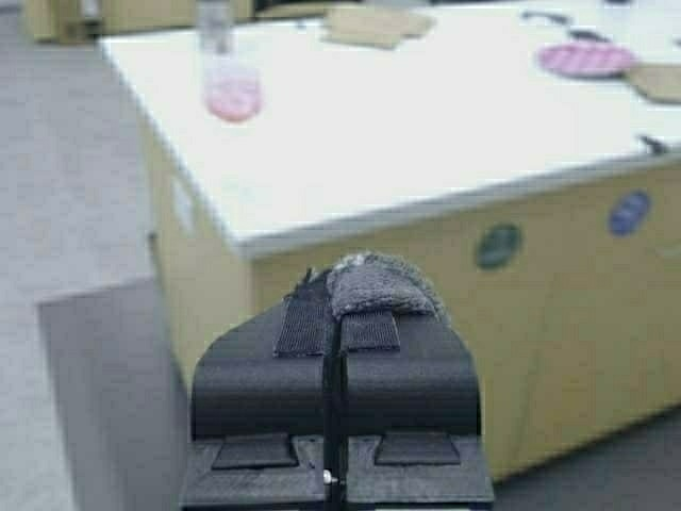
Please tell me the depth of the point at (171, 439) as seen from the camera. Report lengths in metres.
1.617

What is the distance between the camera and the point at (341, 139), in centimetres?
110.9

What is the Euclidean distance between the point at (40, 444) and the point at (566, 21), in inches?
65.3

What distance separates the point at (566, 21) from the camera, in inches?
69.9

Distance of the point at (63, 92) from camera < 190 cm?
no

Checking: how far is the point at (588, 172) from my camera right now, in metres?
1.085

